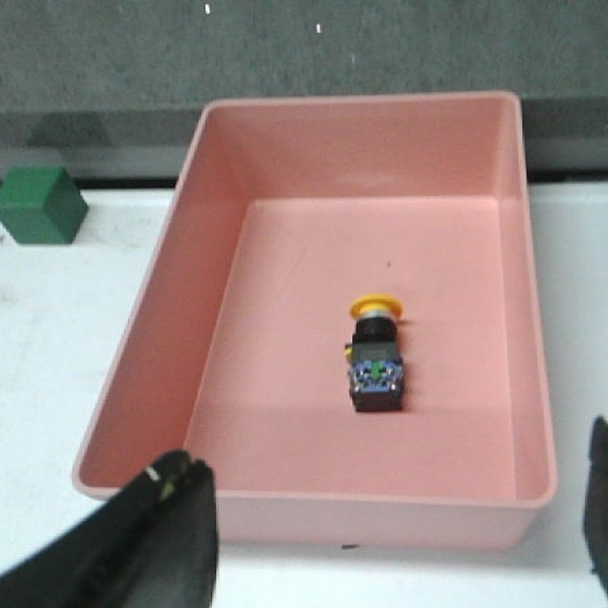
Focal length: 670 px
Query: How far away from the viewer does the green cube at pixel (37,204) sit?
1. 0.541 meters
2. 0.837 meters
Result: 1
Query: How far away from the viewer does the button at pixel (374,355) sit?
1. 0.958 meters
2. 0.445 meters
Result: 2
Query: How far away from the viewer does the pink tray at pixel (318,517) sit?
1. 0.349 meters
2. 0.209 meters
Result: 1
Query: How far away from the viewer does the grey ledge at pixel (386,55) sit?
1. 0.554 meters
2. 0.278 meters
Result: 1
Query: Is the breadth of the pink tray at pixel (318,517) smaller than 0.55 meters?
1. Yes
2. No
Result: 1
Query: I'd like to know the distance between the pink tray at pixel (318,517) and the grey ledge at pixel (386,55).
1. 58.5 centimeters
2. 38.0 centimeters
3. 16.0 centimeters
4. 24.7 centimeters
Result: 2
